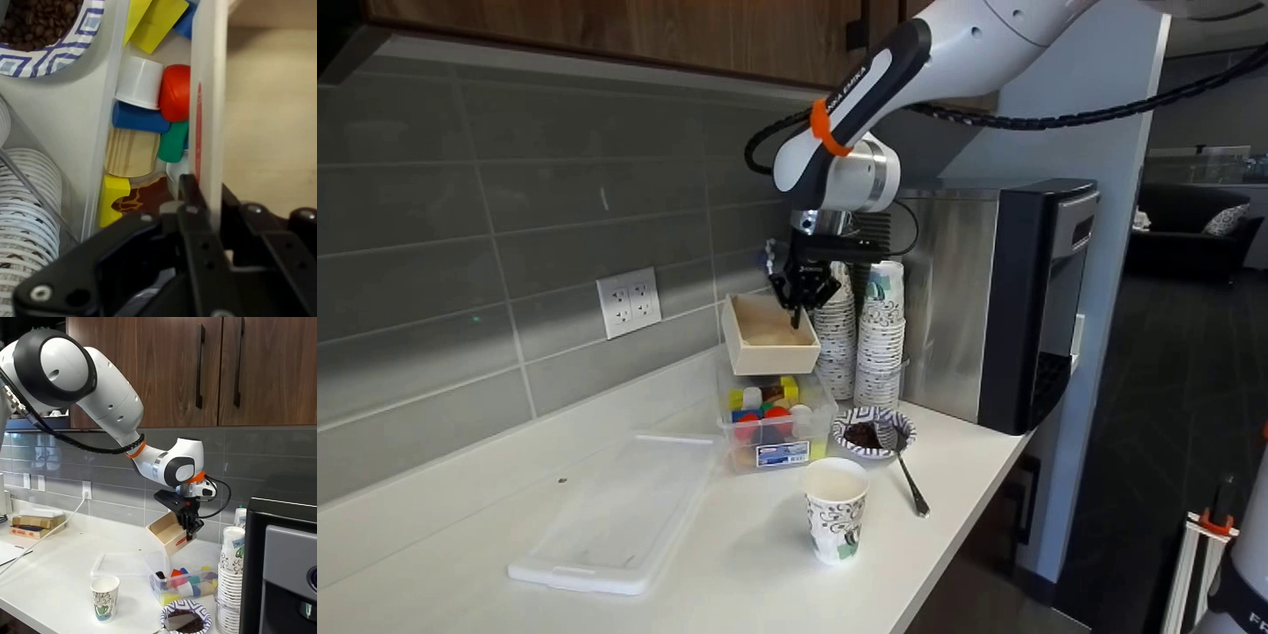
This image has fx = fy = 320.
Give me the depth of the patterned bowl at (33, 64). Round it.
0.30 meters from the camera.
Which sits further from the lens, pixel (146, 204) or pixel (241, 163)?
The farther one is pixel (146, 204).
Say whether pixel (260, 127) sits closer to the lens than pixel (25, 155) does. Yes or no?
Yes.
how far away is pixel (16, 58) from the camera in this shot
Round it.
It's roughly 0.30 meters from the lens.
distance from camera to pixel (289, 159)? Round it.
I'd estimate 0.21 meters.
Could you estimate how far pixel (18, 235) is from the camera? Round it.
I'd say 0.26 meters.
